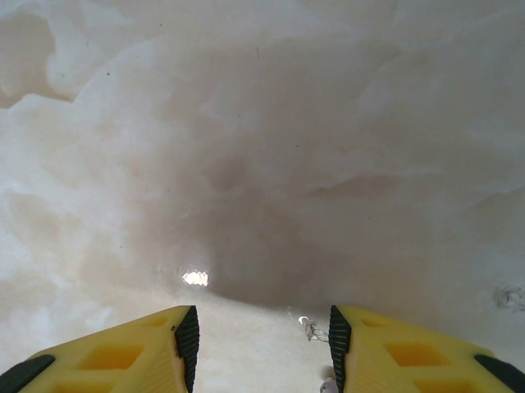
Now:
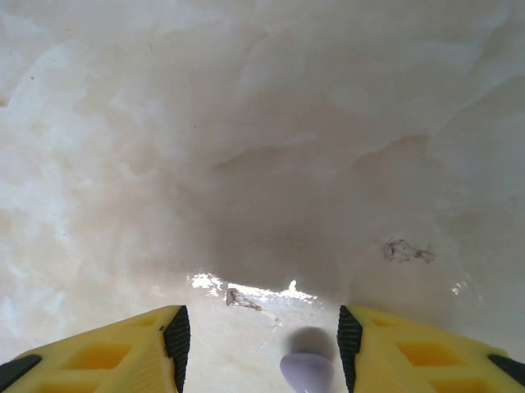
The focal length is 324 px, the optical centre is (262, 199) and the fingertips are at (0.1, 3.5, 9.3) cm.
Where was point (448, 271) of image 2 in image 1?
out of view
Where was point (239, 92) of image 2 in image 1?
[356, 113]
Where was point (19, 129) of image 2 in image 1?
[83, 128]
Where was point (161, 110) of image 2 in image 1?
[260, 123]
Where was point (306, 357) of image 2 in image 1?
out of view
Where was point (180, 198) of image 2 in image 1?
[267, 220]
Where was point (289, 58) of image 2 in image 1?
[422, 82]
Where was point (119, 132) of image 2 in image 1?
[205, 142]
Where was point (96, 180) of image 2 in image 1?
[168, 192]
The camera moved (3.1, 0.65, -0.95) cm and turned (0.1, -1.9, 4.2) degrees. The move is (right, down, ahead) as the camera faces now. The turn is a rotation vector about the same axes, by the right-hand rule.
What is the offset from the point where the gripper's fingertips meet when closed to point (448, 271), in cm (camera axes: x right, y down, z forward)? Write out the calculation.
In image 1: out of view, so can't triangulate
Depth by eye ~ 8.7 cm
Right of the camera = (x - centre x) * depth / focal length = (448 - 262) * 8.7 / 324 = 5.0 cm
Down from the camera = (y - centre y) * depth / focal length = (271 - 199) * 8.7 / 324 = 1.9 cm
From the fingertips = (right, down, depth) - fingertips = (5.0, 1.9, 8.7) - (0.1, 3.5, 9.3) = (4.9, -1.6, -0.6) cm
Would closing now pinch that exact spot? maybe
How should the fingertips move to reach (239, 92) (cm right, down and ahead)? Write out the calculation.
In image 1: (356, 113)
Lens distortion: small
Corrected for the turn = (356, 113) rotated by (-0.1, 1.9, -4.2) degrees = (361, 106)
Disparity in x = 361 - 239 = 122 px
Pixels from centre = 361 - 262 = 99 px
Depth = (focal length * move right - pixels from centre * move ahead) / disparity = (324 * 3.1 - 99 * (-0.95)) / 122 = (1004.4 - (-94.05)) / 122 = 1098.45 / 122 = 9.0 cm
Right of the camera = (x - centre x) * depth / focal length = (239 - 262) * 9.0 / 324 = -0.6 cm
Down from the camera = (y - centre y) * depth / focal length = (92 - 199) * 9.0 / 324 = -3.0 cm
From the fingertips = (right, down, depth) - fingertips = (-0.6, -3.0, 9.0) - (0.1, 3.5, 9.3) = (-0.7, -6.5, -0.3) cm
Would closing now pinch that exact spot? no
